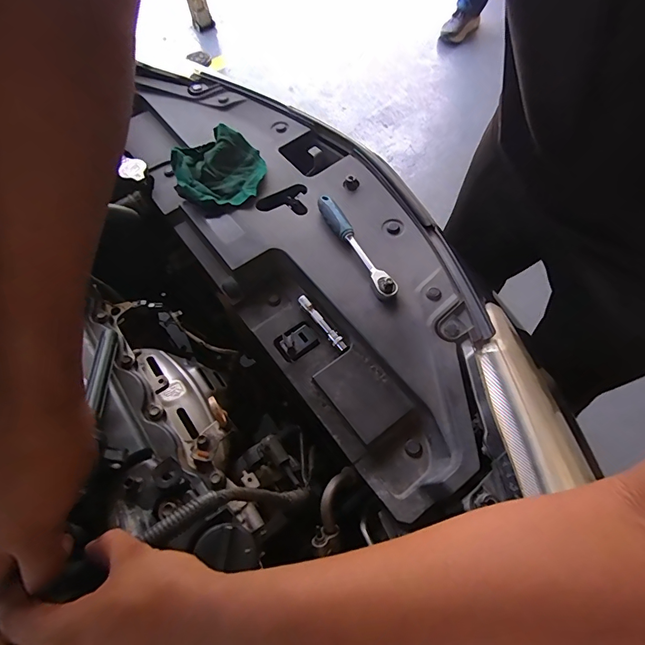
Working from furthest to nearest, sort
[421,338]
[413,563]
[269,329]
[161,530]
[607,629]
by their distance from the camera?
[269,329] > [421,338] > [161,530] > [413,563] > [607,629]

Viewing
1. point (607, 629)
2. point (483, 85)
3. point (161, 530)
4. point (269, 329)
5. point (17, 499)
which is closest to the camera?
point (607, 629)

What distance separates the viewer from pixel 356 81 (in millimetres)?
1879

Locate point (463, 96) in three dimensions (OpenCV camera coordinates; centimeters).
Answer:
(62.4, -99.9, 175.9)

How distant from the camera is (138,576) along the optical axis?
0.250 meters

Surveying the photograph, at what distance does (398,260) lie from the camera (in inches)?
20.87

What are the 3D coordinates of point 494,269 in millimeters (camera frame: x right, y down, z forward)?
(300, -93, 695)

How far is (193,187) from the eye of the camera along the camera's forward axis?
0.560 metres

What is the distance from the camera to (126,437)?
1.318 feet

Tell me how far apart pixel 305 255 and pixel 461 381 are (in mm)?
257

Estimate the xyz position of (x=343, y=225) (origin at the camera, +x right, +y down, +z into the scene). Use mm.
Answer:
(28, -132, 538)

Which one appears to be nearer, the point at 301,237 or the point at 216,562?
the point at 216,562

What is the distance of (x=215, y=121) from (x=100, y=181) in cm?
54.0

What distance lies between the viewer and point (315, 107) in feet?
6.066

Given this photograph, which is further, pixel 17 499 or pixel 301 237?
pixel 301 237

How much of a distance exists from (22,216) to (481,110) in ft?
6.133

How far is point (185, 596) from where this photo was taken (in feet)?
0.776

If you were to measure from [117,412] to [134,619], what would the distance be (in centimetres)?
22.3

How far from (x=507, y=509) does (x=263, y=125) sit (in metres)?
0.681

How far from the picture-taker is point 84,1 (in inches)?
7.05

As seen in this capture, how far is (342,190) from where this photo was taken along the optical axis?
0.603 meters

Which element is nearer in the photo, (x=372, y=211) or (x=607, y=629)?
(x=607, y=629)

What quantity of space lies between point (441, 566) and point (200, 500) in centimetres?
21.3
